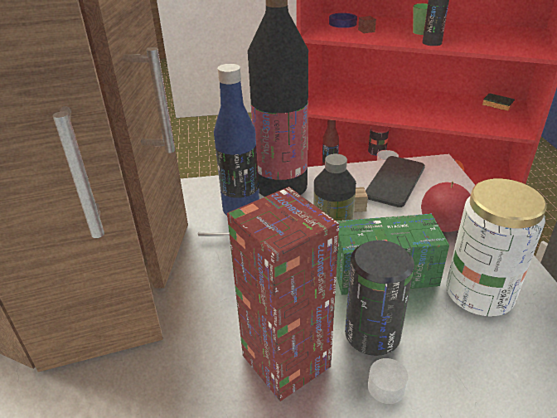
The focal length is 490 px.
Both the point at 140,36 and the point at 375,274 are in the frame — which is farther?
the point at 140,36

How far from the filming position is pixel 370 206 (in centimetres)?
78.9

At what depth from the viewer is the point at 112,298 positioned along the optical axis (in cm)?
52.6

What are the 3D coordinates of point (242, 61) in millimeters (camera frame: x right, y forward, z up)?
(-198, 2747, 818)

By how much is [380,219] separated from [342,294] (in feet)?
0.36

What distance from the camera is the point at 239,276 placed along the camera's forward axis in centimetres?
47.6

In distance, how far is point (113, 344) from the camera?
0.56 metres

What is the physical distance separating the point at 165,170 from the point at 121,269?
174mm

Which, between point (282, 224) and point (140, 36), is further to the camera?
point (140, 36)

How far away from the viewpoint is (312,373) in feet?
1.73

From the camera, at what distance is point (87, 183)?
1.339ft

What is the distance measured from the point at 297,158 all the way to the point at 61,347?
0.42 m

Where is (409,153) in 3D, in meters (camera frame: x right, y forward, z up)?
(0.529, 1.969, 0.223)

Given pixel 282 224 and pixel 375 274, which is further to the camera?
pixel 375 274

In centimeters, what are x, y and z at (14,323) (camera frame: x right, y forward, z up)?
(-26.5, 50.6, -11.4)

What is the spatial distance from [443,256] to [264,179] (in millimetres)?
315

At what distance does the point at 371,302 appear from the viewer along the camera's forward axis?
50.5 centimetres

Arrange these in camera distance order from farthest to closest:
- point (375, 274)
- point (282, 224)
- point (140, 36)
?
point (140, 36)
point (375, 274)
point (282, 224)

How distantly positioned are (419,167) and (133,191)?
519 mm

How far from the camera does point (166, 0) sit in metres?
2.51

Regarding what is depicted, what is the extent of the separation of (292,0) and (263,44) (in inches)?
82.89

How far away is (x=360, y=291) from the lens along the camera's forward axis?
0.51 meters

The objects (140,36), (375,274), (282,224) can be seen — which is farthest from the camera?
(140,36)
